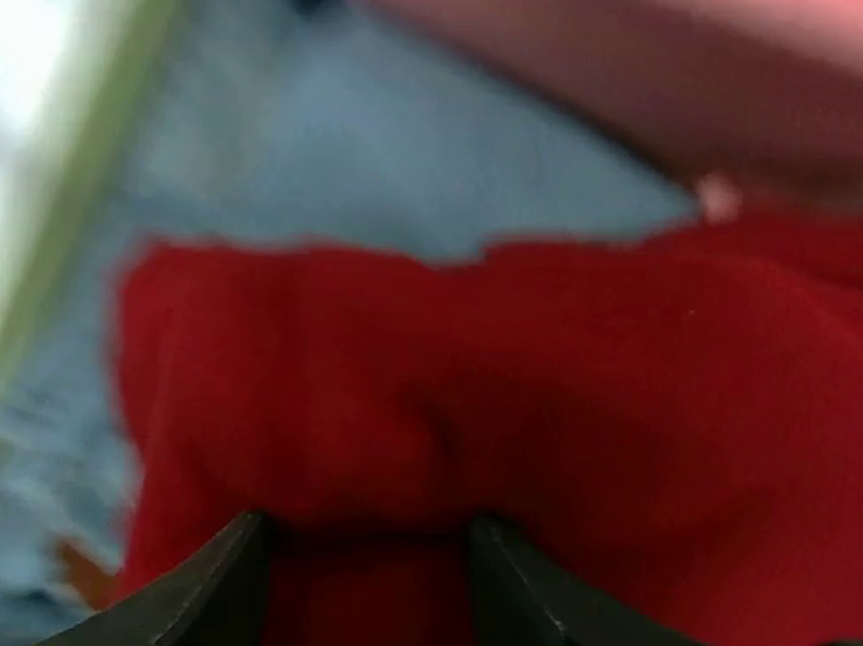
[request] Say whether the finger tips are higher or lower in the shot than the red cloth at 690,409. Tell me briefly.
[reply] In the shot, the finger tips appear lower than the red cloth at 690,409.
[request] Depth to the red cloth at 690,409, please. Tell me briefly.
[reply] 12.3 cm.
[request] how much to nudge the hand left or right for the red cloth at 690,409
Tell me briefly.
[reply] Probably 5.9 cm right.
